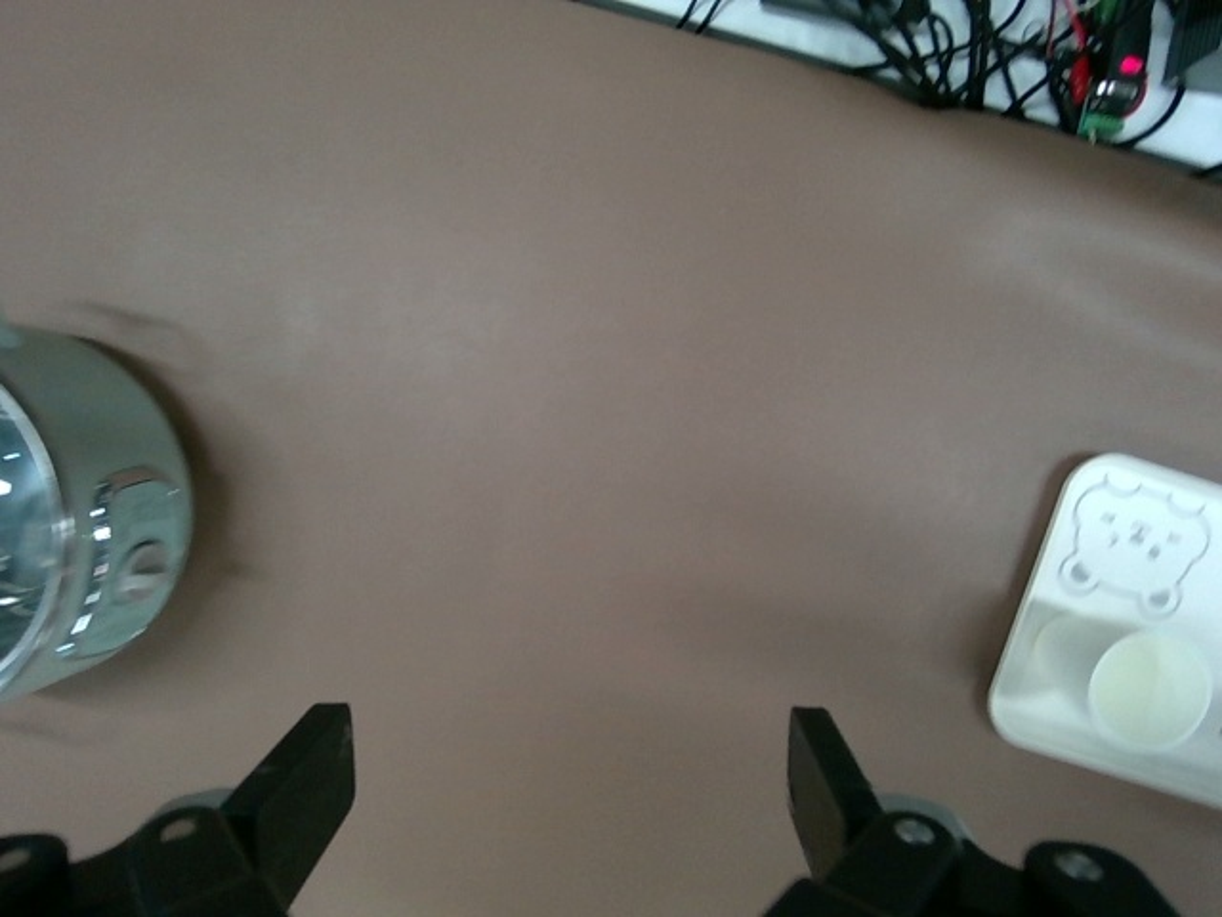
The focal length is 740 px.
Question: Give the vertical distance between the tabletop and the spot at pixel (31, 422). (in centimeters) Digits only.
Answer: 13.4

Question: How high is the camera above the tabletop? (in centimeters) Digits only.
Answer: 53.7

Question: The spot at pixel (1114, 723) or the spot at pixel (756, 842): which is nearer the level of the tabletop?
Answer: spot at pixel (756, 842)

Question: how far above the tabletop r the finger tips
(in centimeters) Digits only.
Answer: 37.7

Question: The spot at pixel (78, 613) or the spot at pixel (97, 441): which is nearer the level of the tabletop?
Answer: spot at pixel (97, 441)

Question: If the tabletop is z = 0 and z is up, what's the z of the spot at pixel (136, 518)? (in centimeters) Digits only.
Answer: 9.0

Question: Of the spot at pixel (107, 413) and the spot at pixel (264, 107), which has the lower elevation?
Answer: spot at pixel (264, 107)

